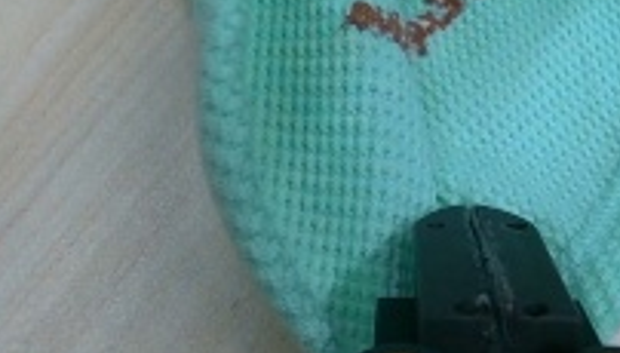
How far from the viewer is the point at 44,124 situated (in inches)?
4.86

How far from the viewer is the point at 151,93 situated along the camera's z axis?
126mm

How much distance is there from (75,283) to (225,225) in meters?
0.029

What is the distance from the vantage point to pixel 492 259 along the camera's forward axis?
0.082 meters

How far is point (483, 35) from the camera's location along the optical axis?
11.2 cm

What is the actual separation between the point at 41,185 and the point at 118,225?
1.5 cm

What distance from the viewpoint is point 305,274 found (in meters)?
0.093

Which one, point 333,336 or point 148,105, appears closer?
point 333,336

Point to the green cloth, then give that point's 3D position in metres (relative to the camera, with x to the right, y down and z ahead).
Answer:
(452, 50), at (0.024, -0.021, 0.110)

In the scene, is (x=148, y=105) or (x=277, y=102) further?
(x=148, y=105)

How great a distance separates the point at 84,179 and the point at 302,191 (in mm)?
43

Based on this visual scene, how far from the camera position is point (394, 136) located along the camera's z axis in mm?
96

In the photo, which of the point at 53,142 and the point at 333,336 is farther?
the point at 53,142

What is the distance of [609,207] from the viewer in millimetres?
97

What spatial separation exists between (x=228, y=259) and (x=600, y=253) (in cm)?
5.8

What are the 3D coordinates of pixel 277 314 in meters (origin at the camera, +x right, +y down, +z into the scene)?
(-0.004, 0.020, 0.096)

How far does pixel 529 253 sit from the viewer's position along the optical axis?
0.273 feet

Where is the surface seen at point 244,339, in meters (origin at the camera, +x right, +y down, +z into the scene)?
(-0.010, 0.026, 0.107)
